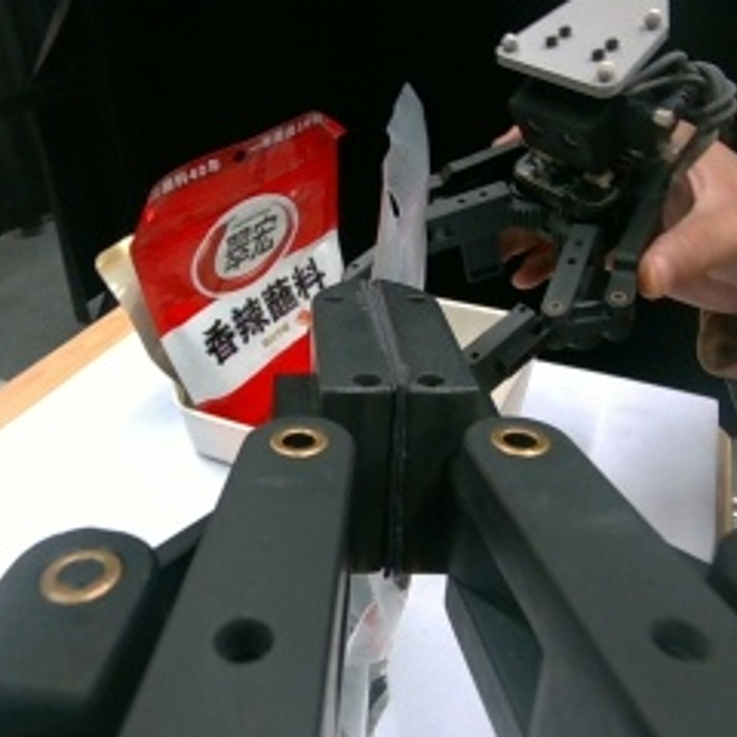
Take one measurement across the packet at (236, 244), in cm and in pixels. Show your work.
Physical size ≈ 18.0 cm
Edge pixels: (236, 145), (236, 419)
Apparent size = 419 - 145 = 274 px
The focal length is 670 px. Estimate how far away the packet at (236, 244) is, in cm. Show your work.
Distance from the camera = focal length × physical size / apparent size = 670 × 18.0 / 274 = 44.0 cm
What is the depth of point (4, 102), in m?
1.23
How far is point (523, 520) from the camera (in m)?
0.06
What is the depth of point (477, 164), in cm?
30.2
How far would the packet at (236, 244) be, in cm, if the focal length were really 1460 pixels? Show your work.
Distance from the camera = focal length × physical size / apparent size = 1460 × 18.0 / 274 = 95.9 cm
